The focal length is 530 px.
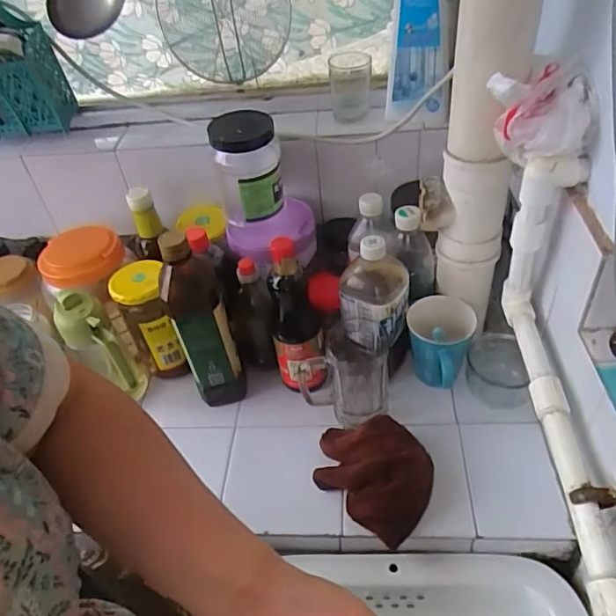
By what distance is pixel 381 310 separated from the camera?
0.653m

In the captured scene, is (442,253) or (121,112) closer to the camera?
(442,253)

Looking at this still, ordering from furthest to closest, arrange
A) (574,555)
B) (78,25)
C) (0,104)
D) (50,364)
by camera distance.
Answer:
1. (0,104)
2. (78,25)
3. (574,555)
4. (50,364)

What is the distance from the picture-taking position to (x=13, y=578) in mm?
268

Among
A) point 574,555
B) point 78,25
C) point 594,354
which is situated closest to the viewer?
point 594,354

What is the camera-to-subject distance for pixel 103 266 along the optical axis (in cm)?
73.5

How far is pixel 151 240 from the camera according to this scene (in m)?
0.774

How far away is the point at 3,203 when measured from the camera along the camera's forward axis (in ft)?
2.796

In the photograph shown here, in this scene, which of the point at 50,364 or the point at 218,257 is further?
the point at 218,257

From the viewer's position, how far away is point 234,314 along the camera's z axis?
741 mm

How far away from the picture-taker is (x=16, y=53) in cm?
67.7

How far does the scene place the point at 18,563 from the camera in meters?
0.274

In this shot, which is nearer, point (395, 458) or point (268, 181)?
point (395, 458)

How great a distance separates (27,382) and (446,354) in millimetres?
469

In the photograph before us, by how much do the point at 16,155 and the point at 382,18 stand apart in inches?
22.43

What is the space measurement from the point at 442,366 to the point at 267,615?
382mm

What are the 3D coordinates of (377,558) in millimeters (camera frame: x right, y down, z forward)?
(81, 291, 613)

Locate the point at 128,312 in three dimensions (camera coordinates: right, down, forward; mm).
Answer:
(-241, 7, 711)

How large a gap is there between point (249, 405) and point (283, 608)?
419 millimetres

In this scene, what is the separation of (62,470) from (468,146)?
0.506 meters

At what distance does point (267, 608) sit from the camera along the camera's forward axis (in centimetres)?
34.2

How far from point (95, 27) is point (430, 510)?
71.3 centimetres

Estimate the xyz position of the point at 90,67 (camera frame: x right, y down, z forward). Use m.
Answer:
(-0.325, -0.360, 0.790)
